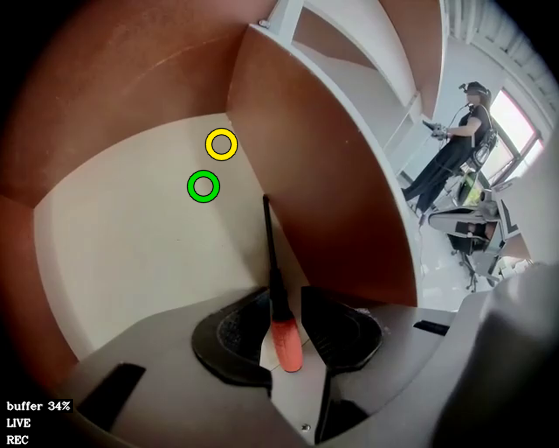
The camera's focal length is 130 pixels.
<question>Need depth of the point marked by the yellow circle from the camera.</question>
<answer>About 4.2 inches.</answer>
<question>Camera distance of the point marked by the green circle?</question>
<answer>About 3.7 inches.</answer>
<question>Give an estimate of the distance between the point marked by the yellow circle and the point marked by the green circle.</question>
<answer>About 1.8 inches.</answer>
